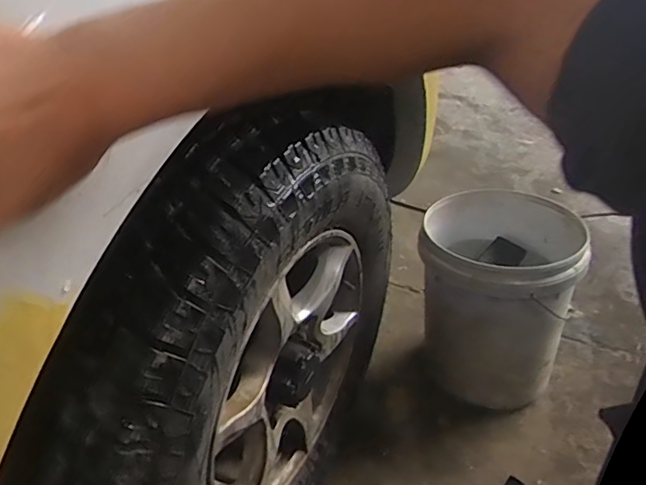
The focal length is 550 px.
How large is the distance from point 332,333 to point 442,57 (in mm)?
641

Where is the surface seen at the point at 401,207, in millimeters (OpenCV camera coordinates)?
(261, -118, 1841)

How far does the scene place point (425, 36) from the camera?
31.1 cm

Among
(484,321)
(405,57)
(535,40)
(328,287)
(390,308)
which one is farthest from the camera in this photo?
(390,308)

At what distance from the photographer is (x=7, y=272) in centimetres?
30.3

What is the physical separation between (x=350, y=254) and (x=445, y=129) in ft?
5.71

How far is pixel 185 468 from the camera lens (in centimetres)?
54.0

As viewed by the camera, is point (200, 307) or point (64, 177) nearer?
point (64, 177)

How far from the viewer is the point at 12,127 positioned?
26.0 centimetres

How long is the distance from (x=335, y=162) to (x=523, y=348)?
23.64 inches

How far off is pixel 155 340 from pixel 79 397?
82mm

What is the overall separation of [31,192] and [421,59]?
8.99 inches

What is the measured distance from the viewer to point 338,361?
1011 mm

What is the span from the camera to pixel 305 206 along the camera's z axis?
2.043 feet

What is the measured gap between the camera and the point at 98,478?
0.48m

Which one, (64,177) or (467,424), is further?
(467,424)

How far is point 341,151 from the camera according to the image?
705 mm

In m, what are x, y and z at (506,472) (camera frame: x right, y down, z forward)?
(0.351, 0.440, 1.053)

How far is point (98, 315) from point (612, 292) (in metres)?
1.36

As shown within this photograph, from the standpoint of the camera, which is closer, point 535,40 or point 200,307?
point 535,40

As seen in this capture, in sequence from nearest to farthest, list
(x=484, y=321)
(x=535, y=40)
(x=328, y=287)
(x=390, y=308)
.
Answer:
1. (x=535, y=40)
2. (x=328, y=287)
3. (x=484, y=321)
4. (x=390, y=308)

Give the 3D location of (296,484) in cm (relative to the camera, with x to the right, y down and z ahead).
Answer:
(-4.4, 40.9, 93.0)

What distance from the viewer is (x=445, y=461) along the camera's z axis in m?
1.07
